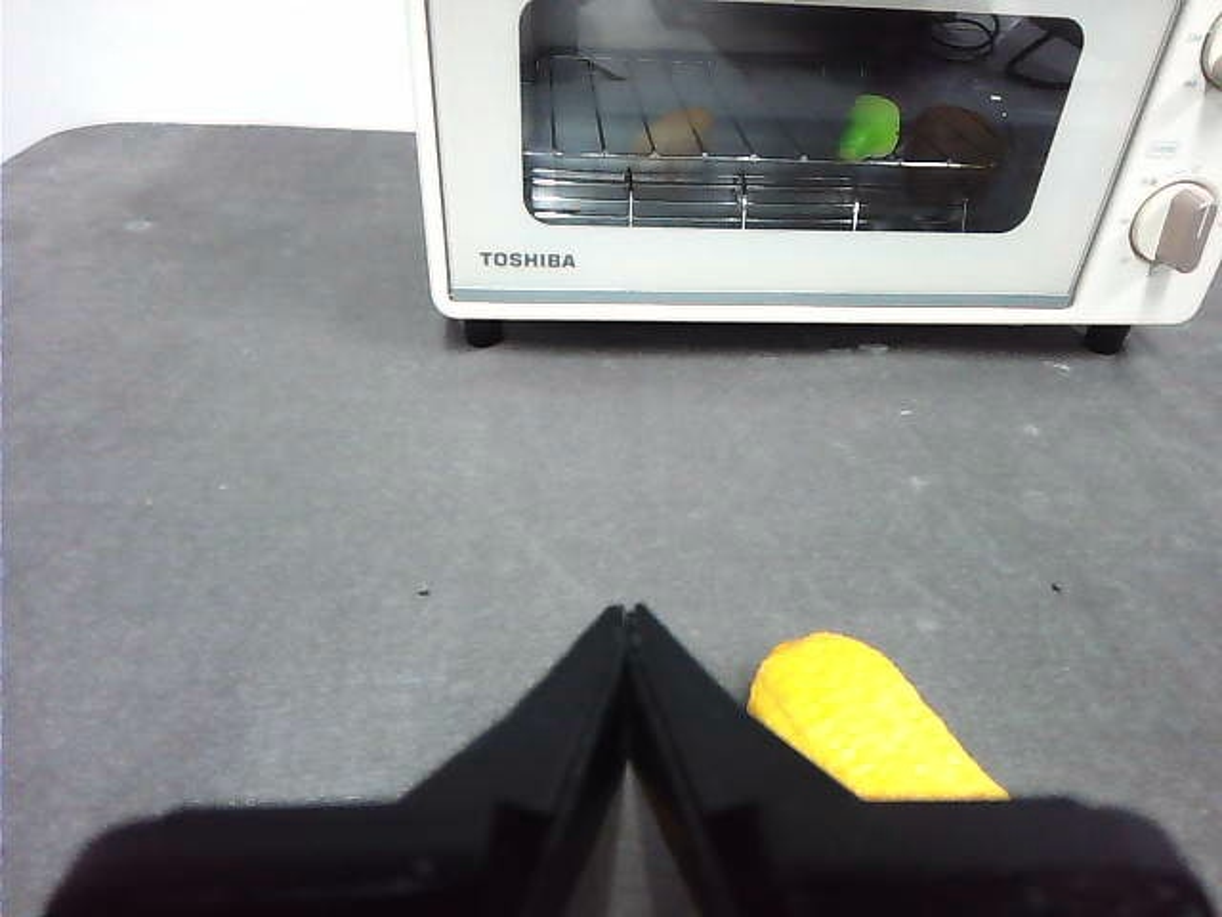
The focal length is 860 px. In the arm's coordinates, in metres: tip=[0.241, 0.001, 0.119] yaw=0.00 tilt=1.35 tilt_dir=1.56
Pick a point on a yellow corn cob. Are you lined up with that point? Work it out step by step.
Yellow corn cob: at (862, 717)
Spot straight below the gripper: below the picture
Error right in the picture ~ 0.060 m
Error up in the picture ~ 0.055 m
Picture right, in the arm's axes = (cos(yaw), sin(yaw)) = (cos(0.00), sin(0.00)) = (1.000, 0.000)
Picture up, in the arm's axes = (-sin(yaw), cos(yaw)) = (0.000, 1.000)
Move = error right * picture right + error up * picture up = 0.060 * (1.000, 0.000) + 0.055 * (0.000, 1.000) = (0.060, 0.055) m
Target = tip + move = (0.241, 0.001) + (0.060, 0.055) = (0.301, 0.056) m
Distance to move = sqrt(0.060**2 + 0.055**2) = 0.081 m
Lined up (within 0.02 m)? 0.081 >= 0.02, so no
